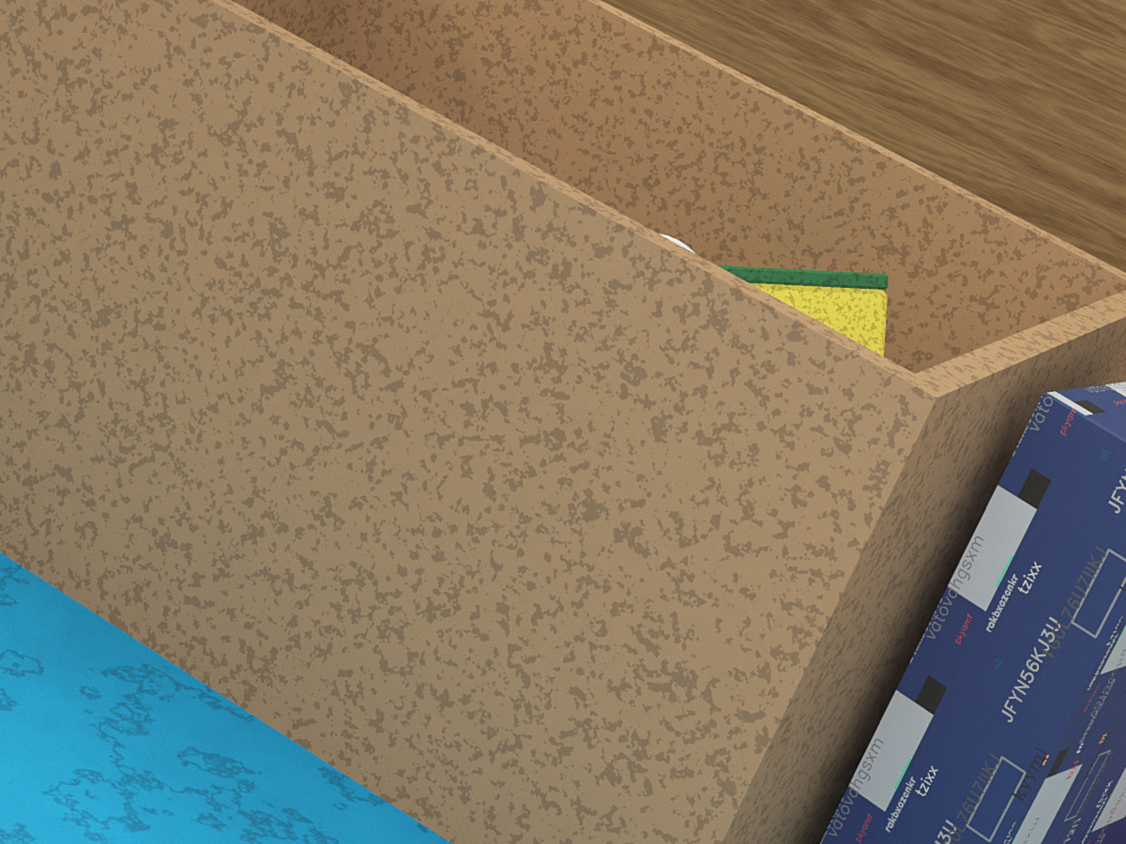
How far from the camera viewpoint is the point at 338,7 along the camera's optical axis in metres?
1.283

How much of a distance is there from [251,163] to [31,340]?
0.114m

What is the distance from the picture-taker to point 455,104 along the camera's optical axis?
1265 millimetres

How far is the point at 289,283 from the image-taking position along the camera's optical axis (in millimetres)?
979

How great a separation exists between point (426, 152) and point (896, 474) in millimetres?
190

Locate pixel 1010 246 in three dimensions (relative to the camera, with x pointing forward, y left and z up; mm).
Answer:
(1166, -181, 71)

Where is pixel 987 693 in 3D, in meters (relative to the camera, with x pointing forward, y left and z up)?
(0.986, -0.145, -0.093)

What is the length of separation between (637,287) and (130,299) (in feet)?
0.636

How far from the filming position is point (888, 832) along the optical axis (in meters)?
1.011

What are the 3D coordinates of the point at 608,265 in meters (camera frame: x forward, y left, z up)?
(0.927, -0.015, 0.050)

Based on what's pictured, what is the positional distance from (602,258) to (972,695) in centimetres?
20.4

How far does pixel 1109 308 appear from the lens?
42.97 inches

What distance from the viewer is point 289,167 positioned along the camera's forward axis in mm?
973

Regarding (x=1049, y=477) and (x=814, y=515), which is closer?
(x=814, y=515)

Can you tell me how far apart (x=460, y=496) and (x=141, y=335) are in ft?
0.439

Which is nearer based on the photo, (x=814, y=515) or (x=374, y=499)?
(x=814, y=515)

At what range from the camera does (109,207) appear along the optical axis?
100.6cm

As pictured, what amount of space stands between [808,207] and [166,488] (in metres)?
0.326

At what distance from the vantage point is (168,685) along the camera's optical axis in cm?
100.5

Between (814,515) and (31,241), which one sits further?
(31,241)

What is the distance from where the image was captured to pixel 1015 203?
4.468m
